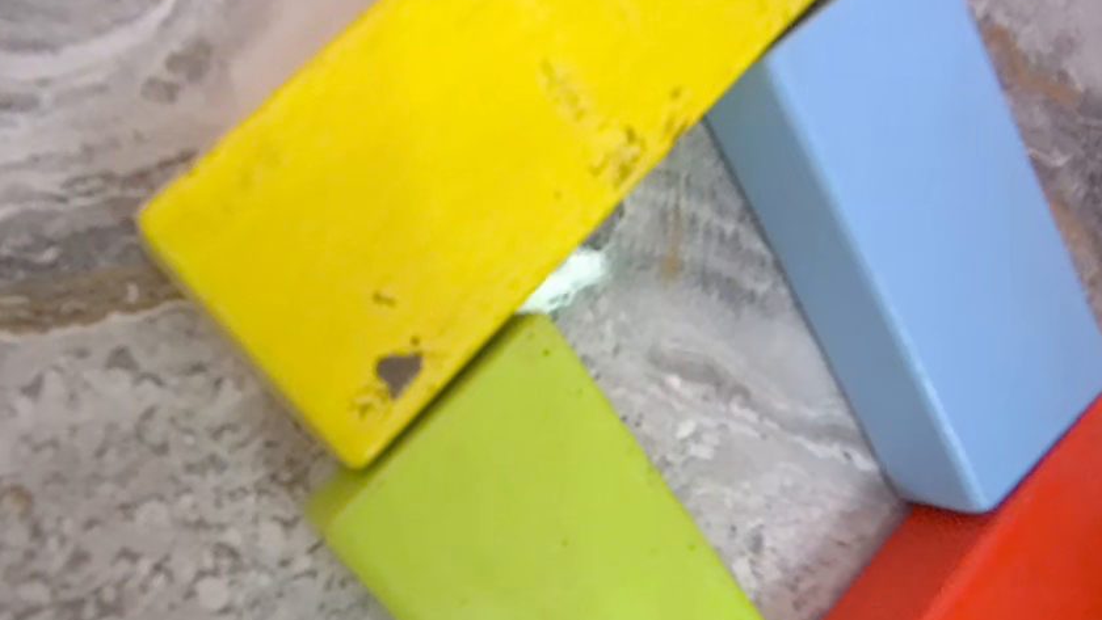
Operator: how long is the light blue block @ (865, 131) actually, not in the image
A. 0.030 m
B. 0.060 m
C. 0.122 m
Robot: B
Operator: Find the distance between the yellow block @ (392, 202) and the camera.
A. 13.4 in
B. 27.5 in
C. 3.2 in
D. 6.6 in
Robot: C
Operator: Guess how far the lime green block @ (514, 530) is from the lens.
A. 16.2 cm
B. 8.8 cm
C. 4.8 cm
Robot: B
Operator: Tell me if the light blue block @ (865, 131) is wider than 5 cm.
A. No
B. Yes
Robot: A
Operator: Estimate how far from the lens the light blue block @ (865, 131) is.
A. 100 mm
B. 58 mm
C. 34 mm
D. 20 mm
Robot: A
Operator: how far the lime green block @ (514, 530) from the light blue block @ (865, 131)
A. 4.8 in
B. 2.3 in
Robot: B
